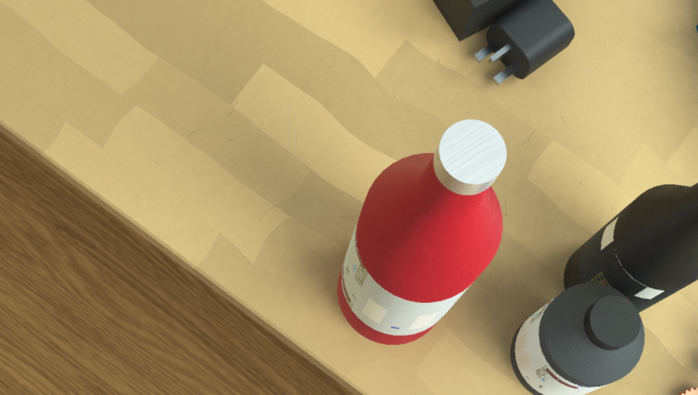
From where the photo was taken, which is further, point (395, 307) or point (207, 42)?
point (207, 42)

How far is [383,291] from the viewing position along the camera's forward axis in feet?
2.092

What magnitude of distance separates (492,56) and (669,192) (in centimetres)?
20.6

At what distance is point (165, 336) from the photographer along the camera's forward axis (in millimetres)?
1453

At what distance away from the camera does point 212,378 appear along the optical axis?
4.736 ft

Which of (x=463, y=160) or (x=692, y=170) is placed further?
(x=692, y=170)

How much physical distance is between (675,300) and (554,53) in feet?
0.644

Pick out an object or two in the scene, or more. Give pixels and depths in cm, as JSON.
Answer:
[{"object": "bottle", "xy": [578, 341], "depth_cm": 67.0}]

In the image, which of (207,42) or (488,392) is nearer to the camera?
(488,392)

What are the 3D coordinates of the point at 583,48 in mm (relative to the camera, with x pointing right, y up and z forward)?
(176, 111, 850)

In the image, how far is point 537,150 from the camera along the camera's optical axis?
824 millimetres

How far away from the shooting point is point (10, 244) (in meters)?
1.470

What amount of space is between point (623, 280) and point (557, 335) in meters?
0.055

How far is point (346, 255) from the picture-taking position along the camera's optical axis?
70.7 centimetres

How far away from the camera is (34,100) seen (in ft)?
2.636

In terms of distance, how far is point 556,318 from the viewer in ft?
2.247

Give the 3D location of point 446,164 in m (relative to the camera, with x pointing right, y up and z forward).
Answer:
(0.043, 0.014, 0.495)

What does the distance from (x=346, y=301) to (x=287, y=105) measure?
0.522 ft
